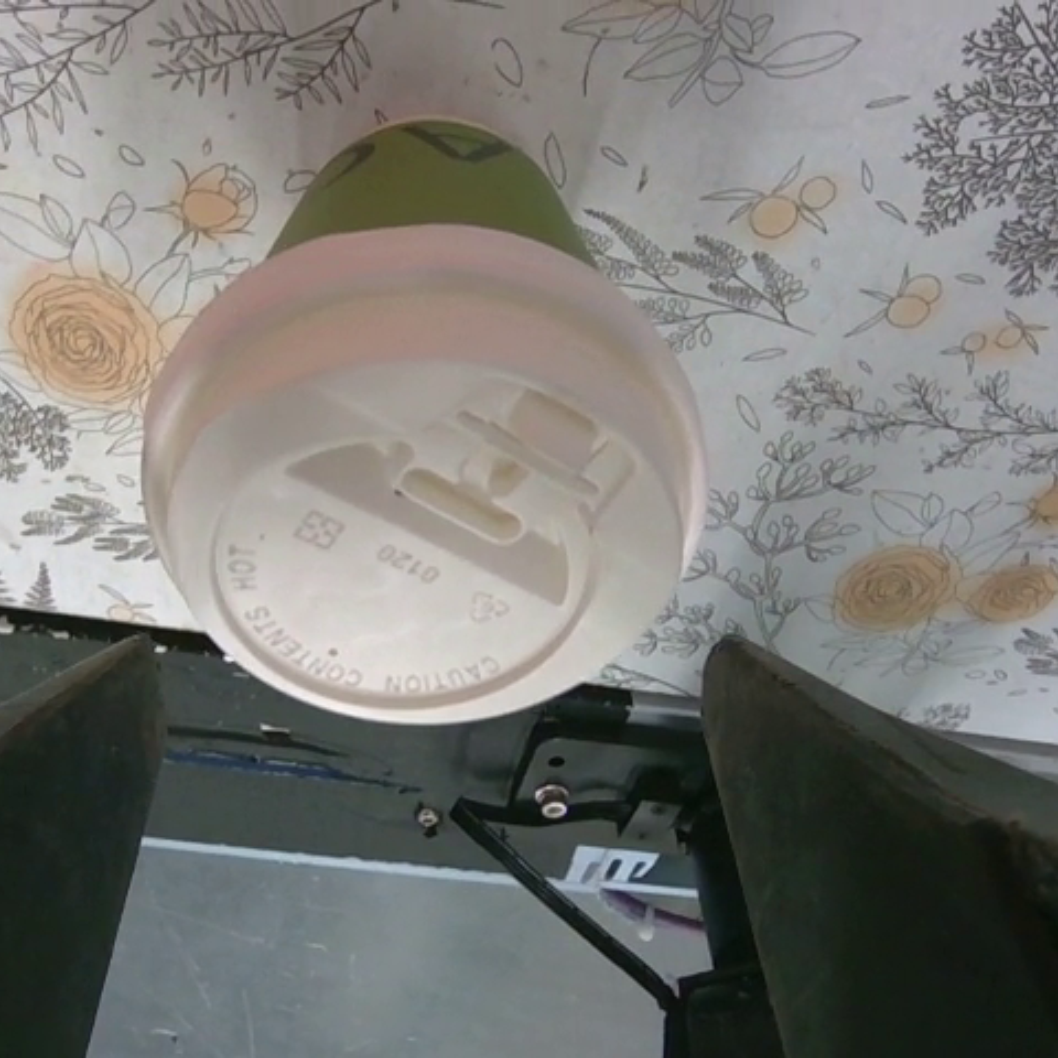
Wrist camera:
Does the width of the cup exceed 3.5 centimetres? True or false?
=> True.
